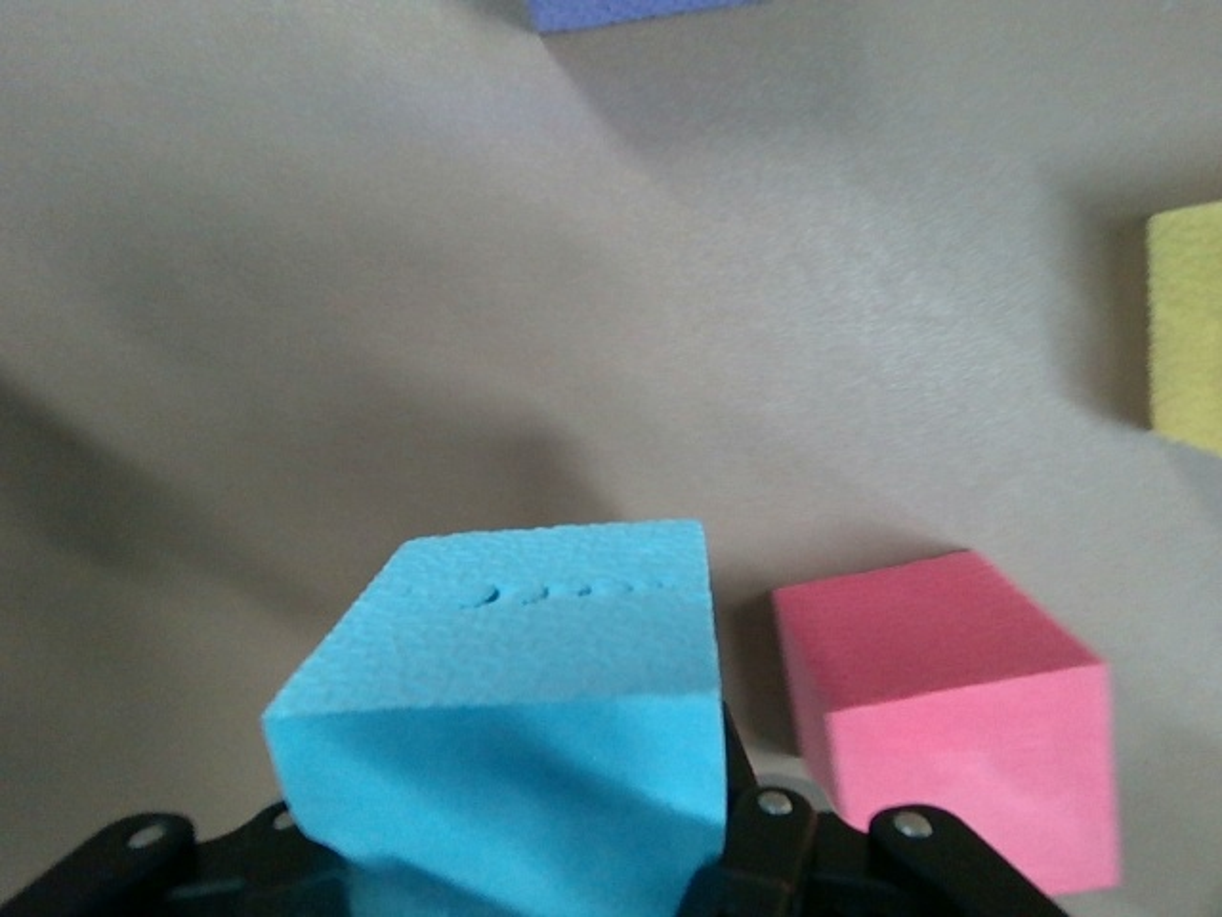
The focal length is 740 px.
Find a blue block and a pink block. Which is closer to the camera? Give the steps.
Blue block: at (499, 736), depth ≈ 9.2 cm
Pink block: at (940, 692), depth ≈ 15.4 cm
Compare the depths: 9.2 < 15.4
Answer: blue block
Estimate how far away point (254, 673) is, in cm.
21.7
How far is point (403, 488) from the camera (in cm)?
20.2
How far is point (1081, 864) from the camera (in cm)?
16.3
